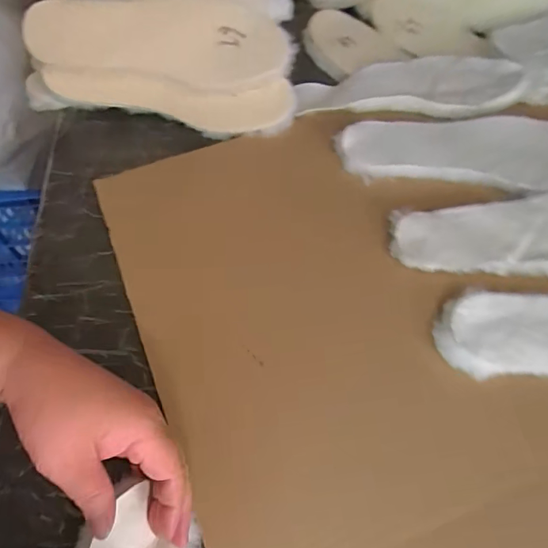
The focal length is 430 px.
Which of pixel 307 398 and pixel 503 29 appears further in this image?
pixel 503 29

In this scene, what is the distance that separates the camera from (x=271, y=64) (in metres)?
0.467

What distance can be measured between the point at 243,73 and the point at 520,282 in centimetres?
34.8

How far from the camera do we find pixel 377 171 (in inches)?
17.93

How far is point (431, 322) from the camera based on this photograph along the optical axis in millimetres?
377

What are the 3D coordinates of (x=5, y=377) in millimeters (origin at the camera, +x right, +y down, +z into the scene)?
(-160, 62, 258)

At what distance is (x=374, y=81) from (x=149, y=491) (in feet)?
1.615

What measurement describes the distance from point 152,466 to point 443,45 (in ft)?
2.064

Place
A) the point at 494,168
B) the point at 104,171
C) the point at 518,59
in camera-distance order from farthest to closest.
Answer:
the point at 518,59
the point at 104,171
the point at 494,168

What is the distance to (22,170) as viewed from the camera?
26.23 inches

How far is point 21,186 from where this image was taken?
2.287 feet

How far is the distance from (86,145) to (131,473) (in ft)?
1.222

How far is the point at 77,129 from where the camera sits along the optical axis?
0.517 m

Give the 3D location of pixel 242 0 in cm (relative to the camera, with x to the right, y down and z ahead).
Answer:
(-3.6, -31.3, 49.7)

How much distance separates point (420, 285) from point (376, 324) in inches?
2.26

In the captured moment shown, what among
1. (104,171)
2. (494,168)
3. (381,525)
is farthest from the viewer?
(104,171)

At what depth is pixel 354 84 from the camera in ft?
1.741

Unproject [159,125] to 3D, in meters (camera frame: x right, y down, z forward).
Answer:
(-0.138, -0.180, 0.524)

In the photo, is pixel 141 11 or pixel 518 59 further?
pixel 518 59

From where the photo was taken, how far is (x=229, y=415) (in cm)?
36.1

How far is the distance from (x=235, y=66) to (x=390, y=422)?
39.8 cm

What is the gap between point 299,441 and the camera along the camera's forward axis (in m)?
0.354

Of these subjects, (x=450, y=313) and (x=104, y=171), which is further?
(x=104, y=171)
